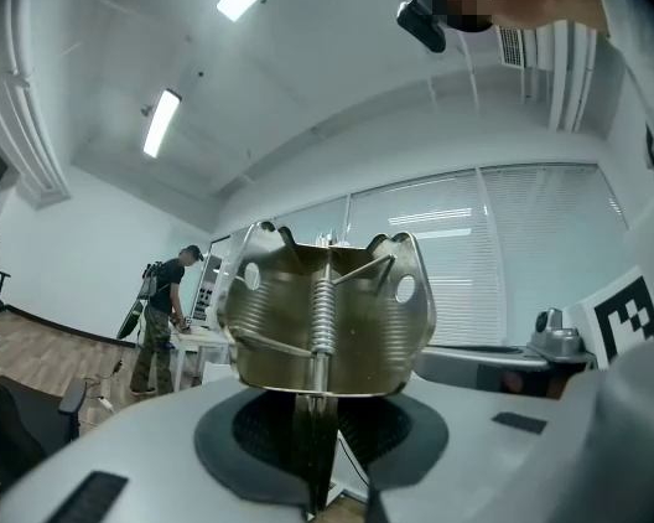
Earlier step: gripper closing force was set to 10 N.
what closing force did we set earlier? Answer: 10 N
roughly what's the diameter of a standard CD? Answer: About 12 cm
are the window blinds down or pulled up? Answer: Pulled down
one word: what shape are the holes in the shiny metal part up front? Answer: Oval
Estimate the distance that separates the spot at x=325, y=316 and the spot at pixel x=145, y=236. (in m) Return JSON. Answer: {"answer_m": 3.96}
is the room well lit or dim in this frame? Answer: It's well lit, with bright ceiling lights on.
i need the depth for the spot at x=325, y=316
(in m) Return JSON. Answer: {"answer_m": 0.10}
